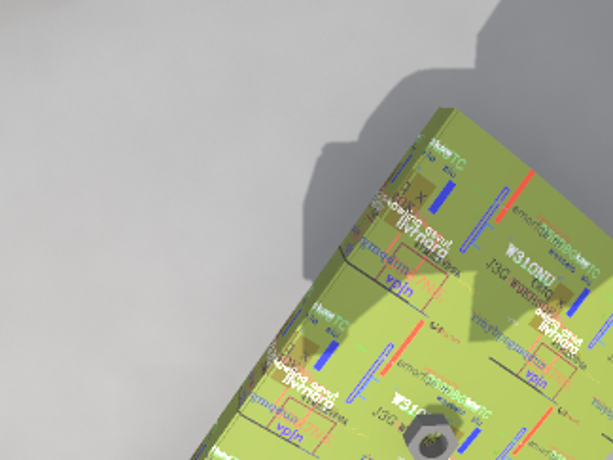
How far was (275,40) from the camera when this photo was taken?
196 mm

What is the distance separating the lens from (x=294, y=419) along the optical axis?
0.660 ft

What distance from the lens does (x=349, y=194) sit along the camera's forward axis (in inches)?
8.18

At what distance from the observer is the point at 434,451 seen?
20.2cm

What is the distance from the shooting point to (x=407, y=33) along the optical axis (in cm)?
19.8

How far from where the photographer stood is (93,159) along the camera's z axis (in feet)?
0.66

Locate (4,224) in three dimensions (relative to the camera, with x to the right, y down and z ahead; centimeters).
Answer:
(-10.7, -0.4, 20.3)

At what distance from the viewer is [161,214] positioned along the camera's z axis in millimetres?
206

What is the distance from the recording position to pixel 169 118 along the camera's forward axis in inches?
7.86

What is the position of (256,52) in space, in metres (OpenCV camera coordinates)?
(-0.017, -0.058, 0.197)

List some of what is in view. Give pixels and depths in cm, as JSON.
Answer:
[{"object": "book", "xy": [432, 334], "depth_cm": 19.7}, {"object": "nut", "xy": [436, 449], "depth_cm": 20.2}]
